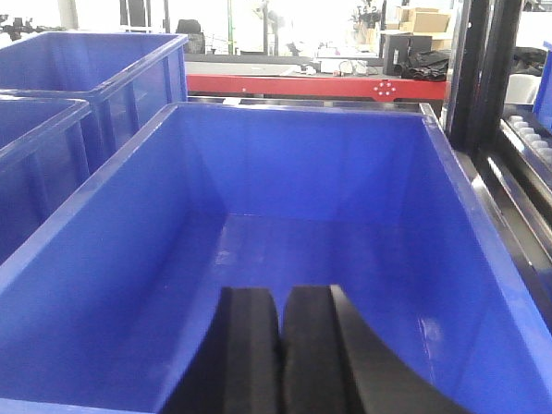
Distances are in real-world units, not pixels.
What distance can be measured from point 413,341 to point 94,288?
1.045ft

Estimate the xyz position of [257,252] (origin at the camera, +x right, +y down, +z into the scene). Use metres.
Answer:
(-0.025, 0.061, 0.610)

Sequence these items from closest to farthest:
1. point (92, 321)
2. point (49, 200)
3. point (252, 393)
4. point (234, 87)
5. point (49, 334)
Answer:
point (252, 393), point (49, 334), point (92, 321), point (49, 200), point (234, 87)

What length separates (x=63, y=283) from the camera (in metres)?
0.367

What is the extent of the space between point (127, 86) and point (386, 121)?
0.437 m

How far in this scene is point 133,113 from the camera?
2.607 feet

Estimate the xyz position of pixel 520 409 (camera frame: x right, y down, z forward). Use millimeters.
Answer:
(141, 117, 268)

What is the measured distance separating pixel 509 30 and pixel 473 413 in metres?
0.791

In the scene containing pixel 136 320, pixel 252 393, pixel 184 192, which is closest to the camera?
pixel 252 393

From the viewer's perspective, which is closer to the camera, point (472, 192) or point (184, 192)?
point (472, 192)

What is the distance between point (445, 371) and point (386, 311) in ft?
0.368

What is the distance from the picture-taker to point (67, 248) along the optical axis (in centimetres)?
37.2

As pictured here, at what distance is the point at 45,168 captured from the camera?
55.5 cm

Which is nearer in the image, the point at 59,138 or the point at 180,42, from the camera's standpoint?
the point at 59,138

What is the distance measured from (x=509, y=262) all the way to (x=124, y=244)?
0.353 m

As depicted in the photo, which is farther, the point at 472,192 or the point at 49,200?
the point at 49,200

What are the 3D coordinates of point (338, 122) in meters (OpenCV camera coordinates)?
(0.085, -0.114, 0.612)

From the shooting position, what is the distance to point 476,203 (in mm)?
402

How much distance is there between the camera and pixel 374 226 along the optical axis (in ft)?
2.179

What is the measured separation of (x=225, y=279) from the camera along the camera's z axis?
56.2 centimetres

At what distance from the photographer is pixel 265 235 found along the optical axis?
64.5 cm

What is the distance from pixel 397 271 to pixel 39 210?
0.443 metres

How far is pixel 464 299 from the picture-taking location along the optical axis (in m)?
0.376
